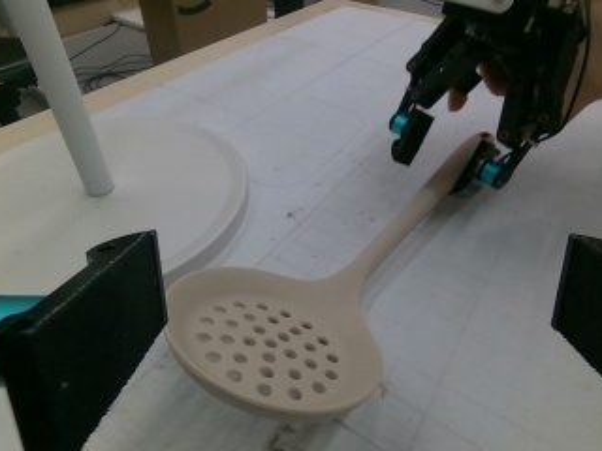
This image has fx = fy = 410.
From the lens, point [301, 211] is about 30.1 centimeters away.
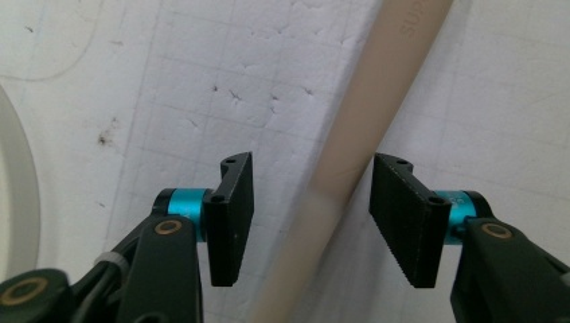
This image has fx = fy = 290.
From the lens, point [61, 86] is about 12.5 centimeters away.
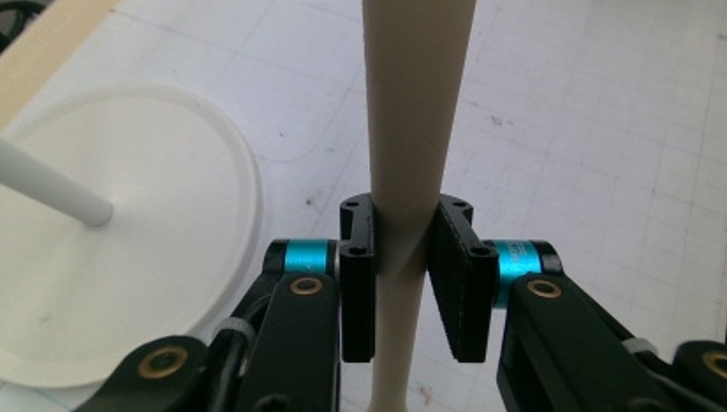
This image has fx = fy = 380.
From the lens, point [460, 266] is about 7.8 centimeters away.
